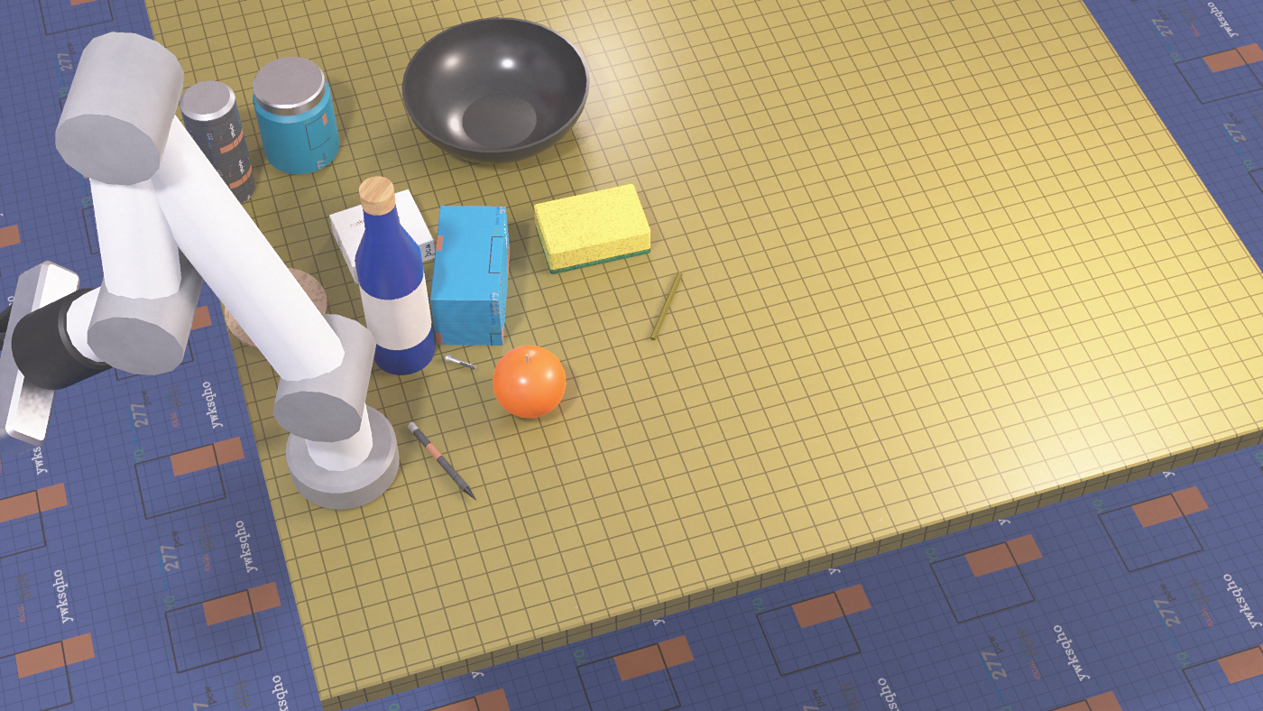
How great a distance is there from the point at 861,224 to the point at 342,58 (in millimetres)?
591

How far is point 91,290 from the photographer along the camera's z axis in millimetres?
1616

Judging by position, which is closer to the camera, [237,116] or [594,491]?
[594,491]

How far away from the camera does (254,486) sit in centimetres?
277.5

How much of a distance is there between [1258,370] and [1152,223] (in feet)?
0.642

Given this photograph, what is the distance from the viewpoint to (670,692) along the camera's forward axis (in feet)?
8.457

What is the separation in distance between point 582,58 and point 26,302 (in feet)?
2.101

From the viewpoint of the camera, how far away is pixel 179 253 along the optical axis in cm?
157.7

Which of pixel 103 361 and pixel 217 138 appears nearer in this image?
pixel 103 361

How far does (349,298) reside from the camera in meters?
1.937

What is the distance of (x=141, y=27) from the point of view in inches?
130.87

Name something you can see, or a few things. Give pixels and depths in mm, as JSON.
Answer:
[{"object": "sponge", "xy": [592, 228], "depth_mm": 1942}]

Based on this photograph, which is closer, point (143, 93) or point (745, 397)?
point (143, 93)

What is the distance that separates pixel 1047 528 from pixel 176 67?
161.1cm

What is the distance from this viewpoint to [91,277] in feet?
9.853

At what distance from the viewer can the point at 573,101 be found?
6.745ft

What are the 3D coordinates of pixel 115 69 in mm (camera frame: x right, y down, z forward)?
(-371, -205, 1428)

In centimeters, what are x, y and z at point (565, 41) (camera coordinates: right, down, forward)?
(-6.9, -32.7, 206.4)
